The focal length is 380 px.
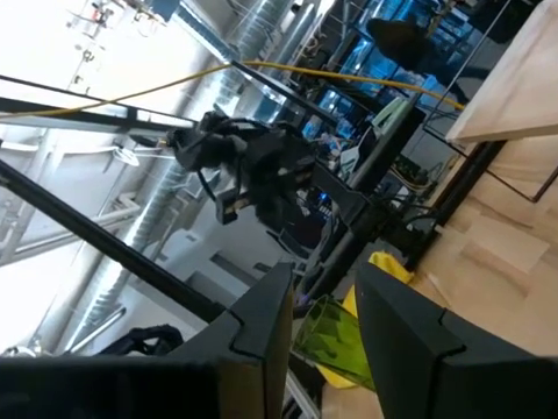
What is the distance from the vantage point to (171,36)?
12.291 feet

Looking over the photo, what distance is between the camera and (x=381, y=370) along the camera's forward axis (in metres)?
0.084

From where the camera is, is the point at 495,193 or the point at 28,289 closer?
the point at 495,193

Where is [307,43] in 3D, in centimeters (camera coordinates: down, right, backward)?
(-221.9, 38.5, -507.9)

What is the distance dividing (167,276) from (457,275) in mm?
576

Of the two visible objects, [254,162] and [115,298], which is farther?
[115,298]

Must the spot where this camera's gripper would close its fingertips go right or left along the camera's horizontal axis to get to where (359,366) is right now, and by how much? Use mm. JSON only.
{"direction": "right", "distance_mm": 91}

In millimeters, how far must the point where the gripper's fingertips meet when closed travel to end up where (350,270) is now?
1136

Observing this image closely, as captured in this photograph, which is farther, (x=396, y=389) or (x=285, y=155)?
(x=285, y=155)

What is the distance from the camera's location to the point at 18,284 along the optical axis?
371.8cm

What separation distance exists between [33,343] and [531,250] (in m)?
5.070

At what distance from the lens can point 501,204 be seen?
0.565m

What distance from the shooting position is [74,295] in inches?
177.80

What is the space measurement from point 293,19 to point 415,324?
5.615 meters

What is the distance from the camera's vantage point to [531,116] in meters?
0.289

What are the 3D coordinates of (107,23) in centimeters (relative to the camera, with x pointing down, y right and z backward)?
(-141.9, -131.0, -294.8)

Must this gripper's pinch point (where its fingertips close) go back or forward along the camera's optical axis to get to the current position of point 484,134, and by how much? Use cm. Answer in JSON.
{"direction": "forward", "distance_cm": 25.7}

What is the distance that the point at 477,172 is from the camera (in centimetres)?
71.2

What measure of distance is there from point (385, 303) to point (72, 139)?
12.360ft

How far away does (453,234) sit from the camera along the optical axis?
0.660m

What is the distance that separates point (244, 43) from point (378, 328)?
520.4 cm

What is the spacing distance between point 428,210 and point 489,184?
0.515 ft

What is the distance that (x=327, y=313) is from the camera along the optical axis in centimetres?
50.0

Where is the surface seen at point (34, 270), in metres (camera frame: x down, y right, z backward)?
(0.605, -2.421, -3.827)

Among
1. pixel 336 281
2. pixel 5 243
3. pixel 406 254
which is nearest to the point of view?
pixel 406 254

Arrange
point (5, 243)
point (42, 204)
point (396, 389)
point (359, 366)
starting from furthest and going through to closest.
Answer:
point (5, 243), point (42, 204), point (359, 366), point (396, 389)

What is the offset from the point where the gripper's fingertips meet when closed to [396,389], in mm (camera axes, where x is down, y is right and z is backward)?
(18, 9, 32)
